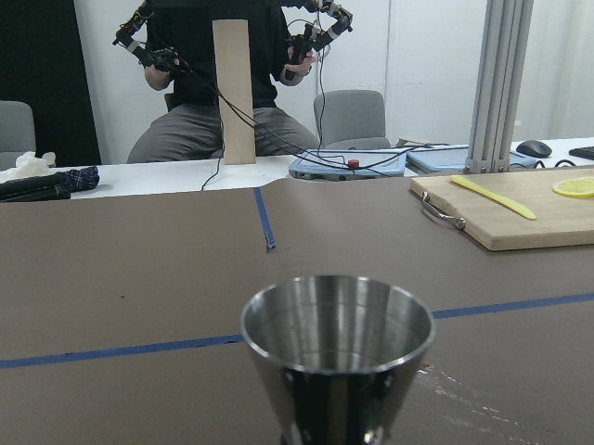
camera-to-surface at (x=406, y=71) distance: 259.8 cm
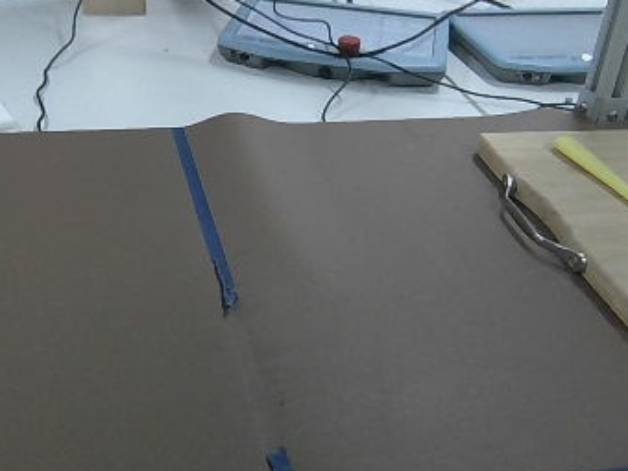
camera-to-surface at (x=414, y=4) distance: 135.5 cm
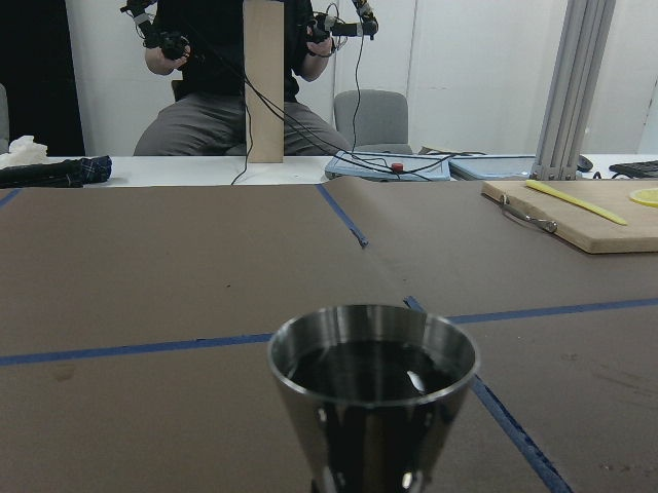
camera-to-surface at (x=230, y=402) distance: 27.3 cm
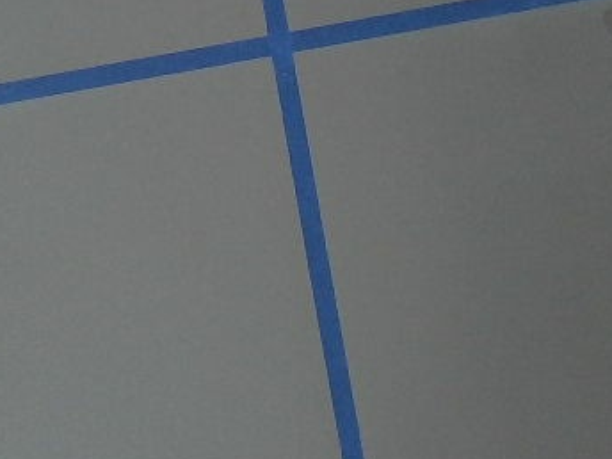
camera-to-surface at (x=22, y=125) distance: 38.5 cm
